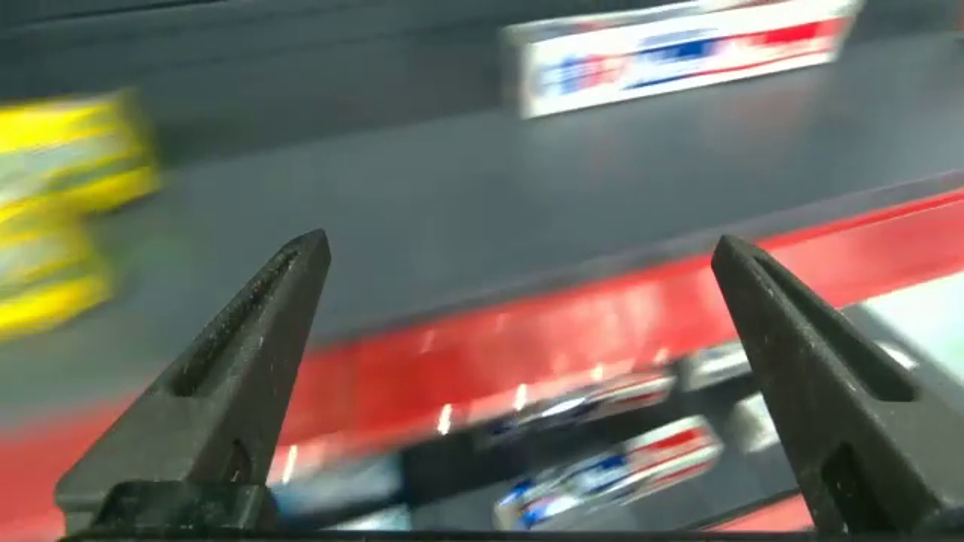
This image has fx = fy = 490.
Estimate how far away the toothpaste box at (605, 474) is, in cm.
54.5
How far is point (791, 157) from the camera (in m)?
0.22
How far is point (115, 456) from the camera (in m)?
0.07
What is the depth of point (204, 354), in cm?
8.4
